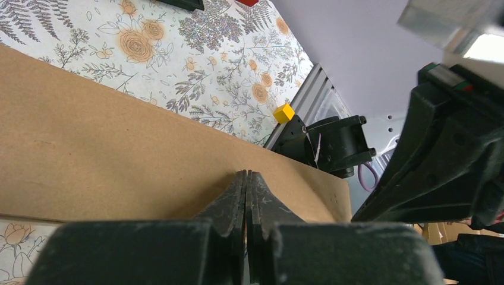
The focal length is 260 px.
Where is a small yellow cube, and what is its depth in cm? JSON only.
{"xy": [284, 113], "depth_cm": 46.6}
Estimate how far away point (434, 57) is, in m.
0.54
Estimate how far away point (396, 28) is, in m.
0.54
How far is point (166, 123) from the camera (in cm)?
13.1
